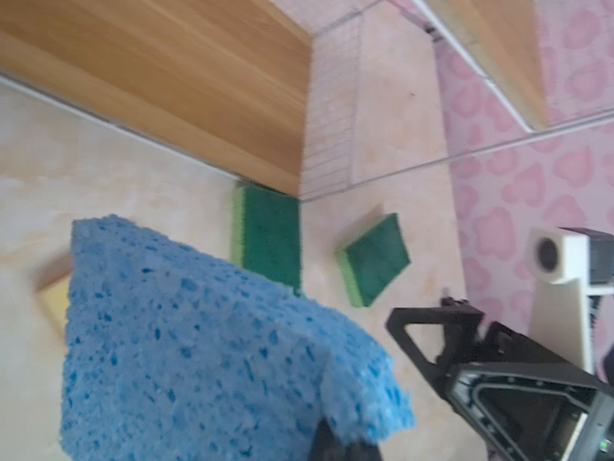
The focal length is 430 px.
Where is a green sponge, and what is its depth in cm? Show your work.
Position in the image: (372, 260)
Opposite edges: (358, 237), (391, 282)
Size in pixels = √((391 - 358)² + (282 - 237)²) = 56 px
Physical size ≈ 7.1 cm
Distance from the camera = focal length · physical size / size in pixels = 430 · 7.1 / 56 = 54.5 cm
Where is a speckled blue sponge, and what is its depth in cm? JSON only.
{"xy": [209, 365], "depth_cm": 10.2}
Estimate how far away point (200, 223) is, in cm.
37.1
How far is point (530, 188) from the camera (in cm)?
74.7
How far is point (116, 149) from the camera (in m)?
0.325
